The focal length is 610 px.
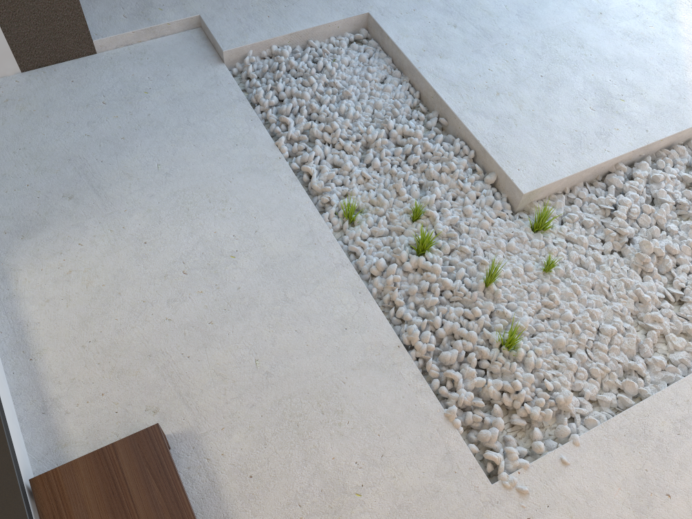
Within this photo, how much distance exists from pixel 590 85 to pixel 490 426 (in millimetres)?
1627

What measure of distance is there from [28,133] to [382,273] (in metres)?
1.47

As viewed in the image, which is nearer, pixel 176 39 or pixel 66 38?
pixel 66 38

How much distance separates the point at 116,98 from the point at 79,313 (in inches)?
39.7

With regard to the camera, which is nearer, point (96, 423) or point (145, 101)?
point (96, 423)

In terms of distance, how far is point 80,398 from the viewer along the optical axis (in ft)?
5.85

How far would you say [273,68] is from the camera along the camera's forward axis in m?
2.71

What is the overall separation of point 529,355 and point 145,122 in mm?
1707

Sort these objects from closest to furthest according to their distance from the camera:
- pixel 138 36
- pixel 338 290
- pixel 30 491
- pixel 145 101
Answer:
pixel 30 491 < pixel 338 290 < pixel 145 101 < pixel 138 36

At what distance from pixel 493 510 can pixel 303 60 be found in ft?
6.53

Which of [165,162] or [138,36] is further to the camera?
[138,36]

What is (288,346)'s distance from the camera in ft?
6.32

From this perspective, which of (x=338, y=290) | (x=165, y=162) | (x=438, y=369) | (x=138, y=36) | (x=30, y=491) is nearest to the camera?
(x=30, y=491)

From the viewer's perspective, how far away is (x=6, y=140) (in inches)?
93.0

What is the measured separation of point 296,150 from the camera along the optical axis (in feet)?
8.03

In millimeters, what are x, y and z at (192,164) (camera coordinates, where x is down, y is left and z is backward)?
(-359, 582, -2354)

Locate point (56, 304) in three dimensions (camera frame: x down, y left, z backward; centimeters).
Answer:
(15, 94, -197)

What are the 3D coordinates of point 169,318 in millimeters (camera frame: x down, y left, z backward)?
(192, 572, -1958)

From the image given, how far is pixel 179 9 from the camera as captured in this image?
9.19 feet

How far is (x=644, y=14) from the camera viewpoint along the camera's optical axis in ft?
9.88

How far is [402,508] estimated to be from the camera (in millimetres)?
1653

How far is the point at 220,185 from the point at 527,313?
1202mm

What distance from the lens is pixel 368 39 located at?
2.95m
